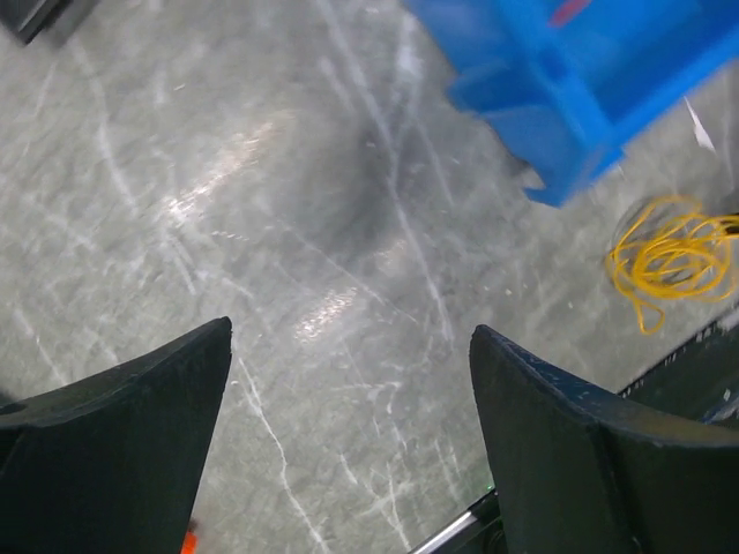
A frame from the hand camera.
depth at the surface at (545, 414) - 9 cm
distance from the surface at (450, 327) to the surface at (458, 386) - 4 cm
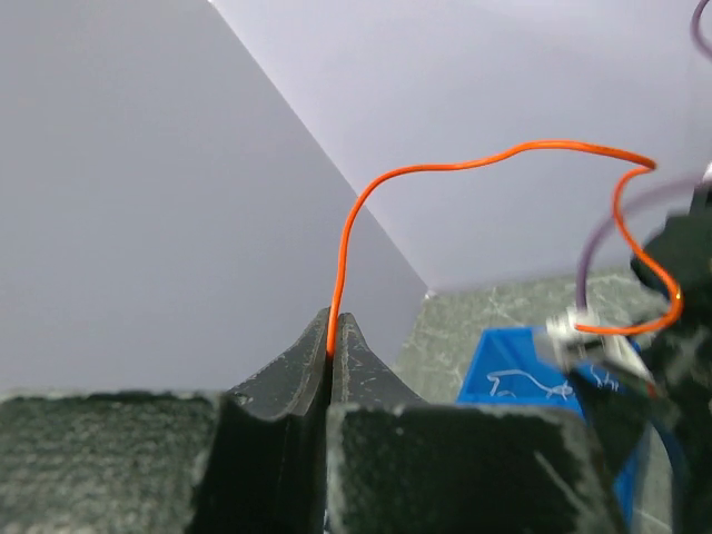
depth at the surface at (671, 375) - 34 cm
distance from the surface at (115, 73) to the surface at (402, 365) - 84 cm
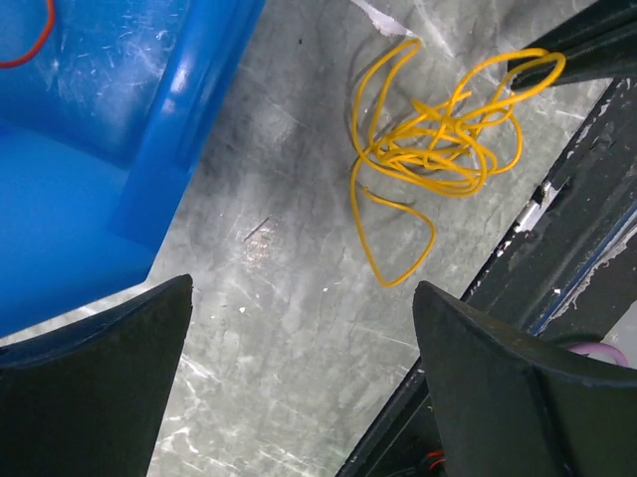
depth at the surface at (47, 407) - 7 cm
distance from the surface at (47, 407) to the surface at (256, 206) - 12 cm
